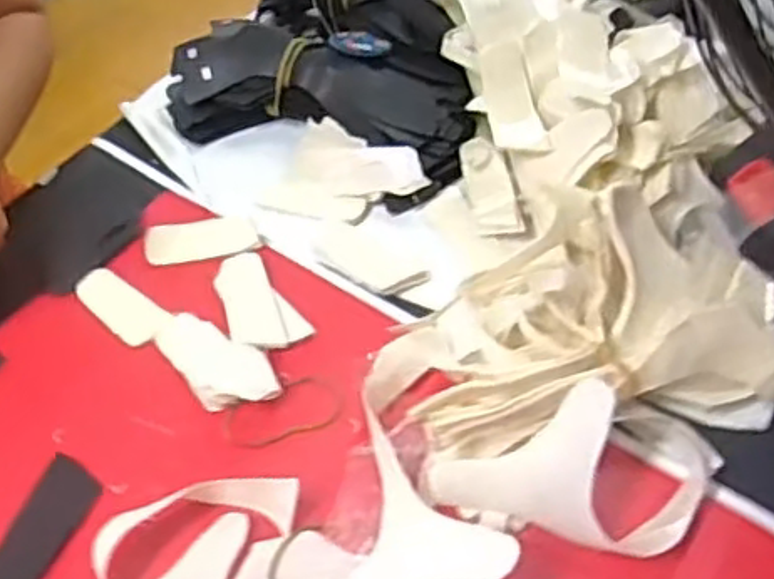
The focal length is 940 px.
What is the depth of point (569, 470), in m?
0.385
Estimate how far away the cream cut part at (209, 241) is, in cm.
56.9
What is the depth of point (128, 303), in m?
0.546
